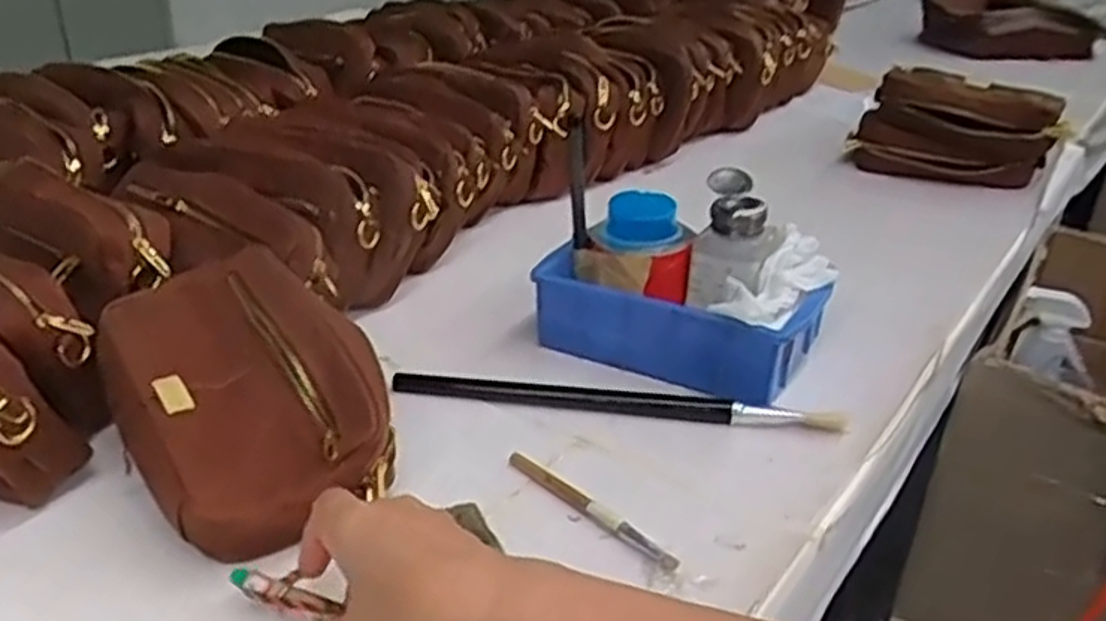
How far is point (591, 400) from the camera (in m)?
0.616
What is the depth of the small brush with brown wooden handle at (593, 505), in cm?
53.6
